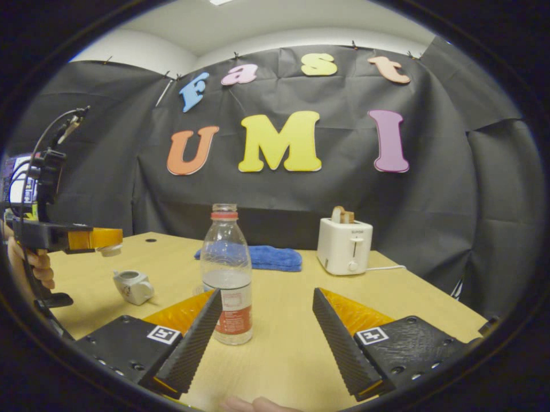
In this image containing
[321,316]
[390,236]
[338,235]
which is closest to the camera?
[321,316]

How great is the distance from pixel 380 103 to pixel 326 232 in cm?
67.4

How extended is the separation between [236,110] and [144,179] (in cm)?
64.5

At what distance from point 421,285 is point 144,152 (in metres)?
1.39

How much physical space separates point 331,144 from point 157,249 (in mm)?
837

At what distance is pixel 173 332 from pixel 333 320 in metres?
0.09

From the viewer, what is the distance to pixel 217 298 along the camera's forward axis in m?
0.13

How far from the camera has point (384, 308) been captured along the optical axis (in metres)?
0.28

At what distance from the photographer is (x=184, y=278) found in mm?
406

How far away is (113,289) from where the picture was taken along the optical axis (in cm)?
26.7

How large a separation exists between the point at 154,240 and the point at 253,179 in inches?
22.37

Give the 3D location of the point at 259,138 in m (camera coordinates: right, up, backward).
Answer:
(-0.064, 0.336, -0.779)

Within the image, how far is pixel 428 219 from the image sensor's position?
0.57 m

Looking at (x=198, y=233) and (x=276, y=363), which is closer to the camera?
(x=276, y=363)

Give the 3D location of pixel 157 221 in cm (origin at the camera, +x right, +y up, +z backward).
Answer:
(-63.4, -7.8, -88.4)

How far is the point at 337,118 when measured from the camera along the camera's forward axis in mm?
685

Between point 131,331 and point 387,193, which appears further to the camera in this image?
point 387,193

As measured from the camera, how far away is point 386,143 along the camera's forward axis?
2.033 feet

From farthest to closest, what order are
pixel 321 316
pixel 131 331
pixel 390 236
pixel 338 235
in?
pixel 390 236, pixel 338 235, pixel 321 316, pixel 131 331

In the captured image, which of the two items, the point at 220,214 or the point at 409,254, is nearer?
the point at 220,214

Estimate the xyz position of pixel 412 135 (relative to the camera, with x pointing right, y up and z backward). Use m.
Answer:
(0.562, 0.346, -0.575)

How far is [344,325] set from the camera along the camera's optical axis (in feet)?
0.25

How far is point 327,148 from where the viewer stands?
70.7 cm
